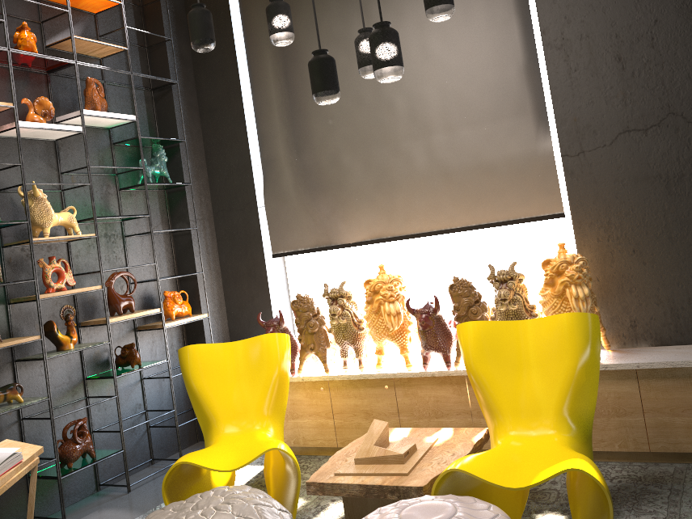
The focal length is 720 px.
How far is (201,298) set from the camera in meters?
5.46

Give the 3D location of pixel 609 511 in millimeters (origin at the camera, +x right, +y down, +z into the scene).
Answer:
(970, 925, 2771)

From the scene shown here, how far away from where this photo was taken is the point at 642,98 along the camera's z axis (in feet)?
13.1

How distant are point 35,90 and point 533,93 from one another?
319cm

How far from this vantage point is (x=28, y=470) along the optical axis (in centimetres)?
333

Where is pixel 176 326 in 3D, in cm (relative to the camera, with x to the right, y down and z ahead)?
(-119, 47, 505)

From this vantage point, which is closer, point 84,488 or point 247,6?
point 84,488

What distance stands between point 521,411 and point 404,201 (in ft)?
6.53

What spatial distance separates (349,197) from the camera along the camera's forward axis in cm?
509

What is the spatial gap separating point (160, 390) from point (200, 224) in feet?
4.19

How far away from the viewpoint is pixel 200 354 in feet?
13.4

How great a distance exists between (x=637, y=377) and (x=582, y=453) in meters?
0.84

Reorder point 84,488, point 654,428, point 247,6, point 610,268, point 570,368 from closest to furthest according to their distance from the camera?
point 570,368
point 654,428
point 610,268
point 84,488
point 247,6

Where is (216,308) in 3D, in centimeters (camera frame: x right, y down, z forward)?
(-101, 38, 560)

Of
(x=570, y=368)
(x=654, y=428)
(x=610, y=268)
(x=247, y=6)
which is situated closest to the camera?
(x=570, y=368)

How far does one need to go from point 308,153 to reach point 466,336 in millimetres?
2275

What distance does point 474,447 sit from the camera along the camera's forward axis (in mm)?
3527

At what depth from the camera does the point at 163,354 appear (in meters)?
5.30

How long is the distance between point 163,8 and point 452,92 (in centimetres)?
240

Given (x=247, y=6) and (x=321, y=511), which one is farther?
(x=247, y=6)

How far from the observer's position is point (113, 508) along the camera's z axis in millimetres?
4281

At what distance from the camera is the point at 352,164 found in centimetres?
507

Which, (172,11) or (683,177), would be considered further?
(172,11)
